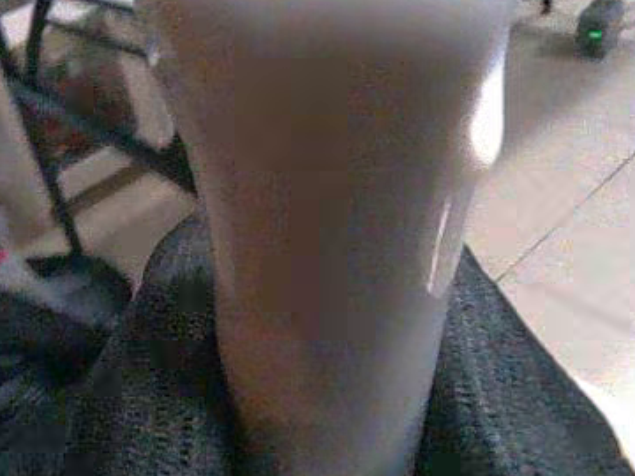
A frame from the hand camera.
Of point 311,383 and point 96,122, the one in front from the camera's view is point 311,383.
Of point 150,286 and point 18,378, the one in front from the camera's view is point 150,286.
